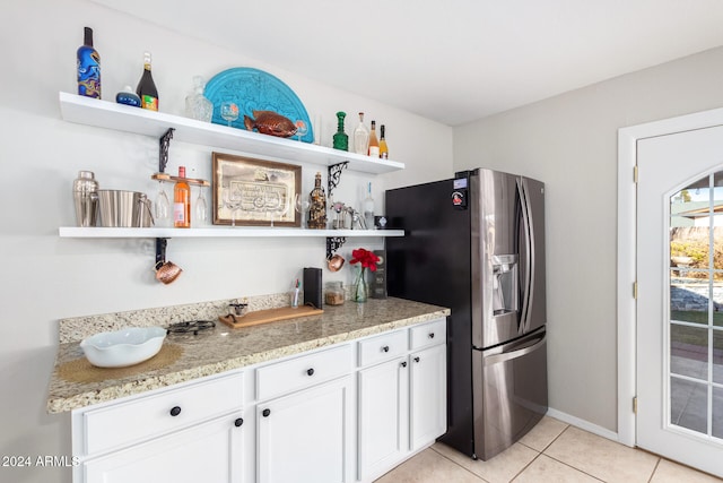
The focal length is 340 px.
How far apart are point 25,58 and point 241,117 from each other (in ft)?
2.88

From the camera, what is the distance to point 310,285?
6.93 feet

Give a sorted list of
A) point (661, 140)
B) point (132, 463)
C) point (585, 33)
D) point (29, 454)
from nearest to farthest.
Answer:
point (132, 463)
point (29, 454)
point (585, 33)
point (661, 140)

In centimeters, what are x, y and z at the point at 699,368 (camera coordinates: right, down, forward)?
(197, 74, 196)

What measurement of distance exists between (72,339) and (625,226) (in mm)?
3093

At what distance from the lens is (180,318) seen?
1729mm

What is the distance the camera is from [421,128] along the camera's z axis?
2936 millimetres

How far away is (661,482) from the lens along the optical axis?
73.1 inches

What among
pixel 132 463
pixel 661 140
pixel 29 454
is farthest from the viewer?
pixel 661 140

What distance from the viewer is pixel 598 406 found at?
2330 mm

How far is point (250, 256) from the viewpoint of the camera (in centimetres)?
198

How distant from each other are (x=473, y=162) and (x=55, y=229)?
2.89 meters

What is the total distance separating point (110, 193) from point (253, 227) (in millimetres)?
696

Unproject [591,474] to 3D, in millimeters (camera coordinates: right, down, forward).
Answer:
(1319, 1335, 1931)

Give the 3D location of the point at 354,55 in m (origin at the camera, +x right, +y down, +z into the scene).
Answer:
(-0.04, -1.08, 1.97)

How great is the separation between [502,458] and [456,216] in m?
1.53

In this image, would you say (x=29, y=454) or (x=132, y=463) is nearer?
(x=132, y=463)

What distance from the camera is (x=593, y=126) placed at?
2.34 meters

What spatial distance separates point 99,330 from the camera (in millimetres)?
1521

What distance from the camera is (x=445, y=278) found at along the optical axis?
2193 millimetres

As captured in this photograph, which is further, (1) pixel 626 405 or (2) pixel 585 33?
(1) pixel 626 405

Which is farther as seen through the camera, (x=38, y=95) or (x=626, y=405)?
(x=626, y=405)

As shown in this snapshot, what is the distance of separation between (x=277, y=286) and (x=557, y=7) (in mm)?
2040
